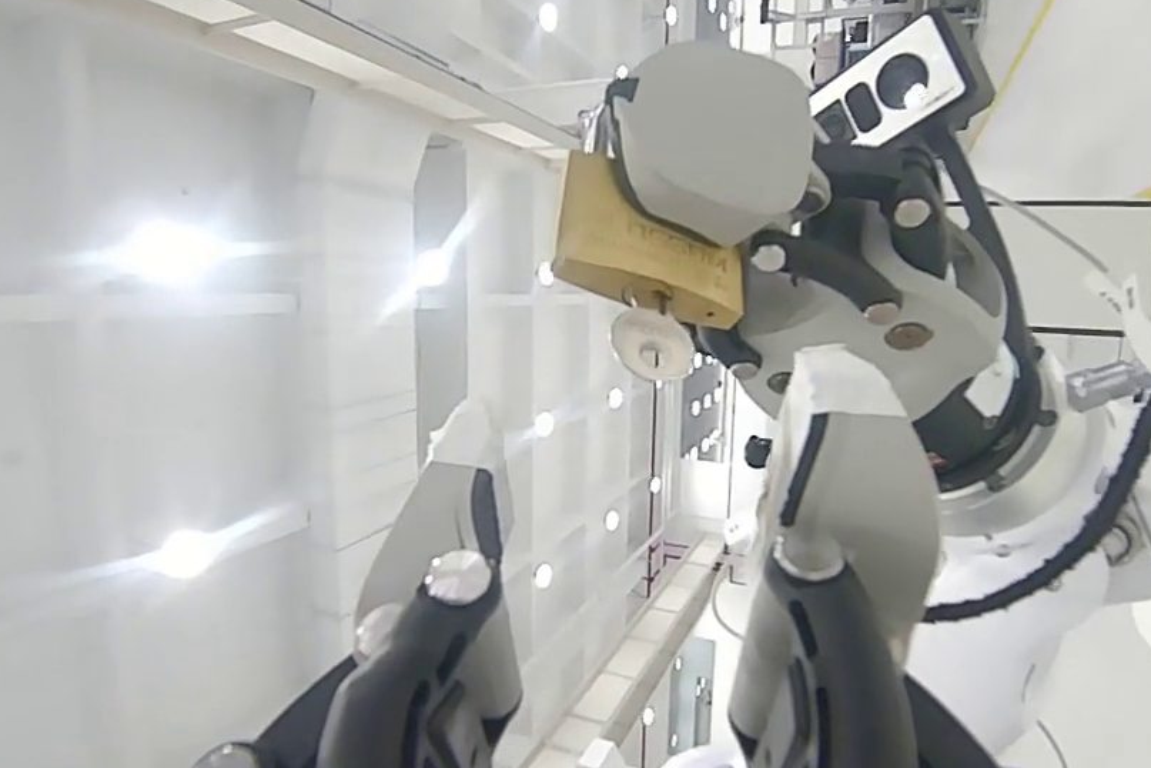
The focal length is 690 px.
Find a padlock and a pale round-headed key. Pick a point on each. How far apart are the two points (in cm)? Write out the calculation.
Padlock: at (633, 247), depth ≈ 16.6 cm
Pale round-headed key: at (655, 344), depth ≈ 17.9 cm
Difference across the image ≈ 2.3 cm
Depth difference = 17.9 - 16.6 = 1.3 cm
Total distance = √(difference across the image² + depth difference²) = √(2.3² + 1.3²) = 2.6 cm
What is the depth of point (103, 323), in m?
2.86
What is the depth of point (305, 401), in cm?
382.0
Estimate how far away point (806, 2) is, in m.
5.72
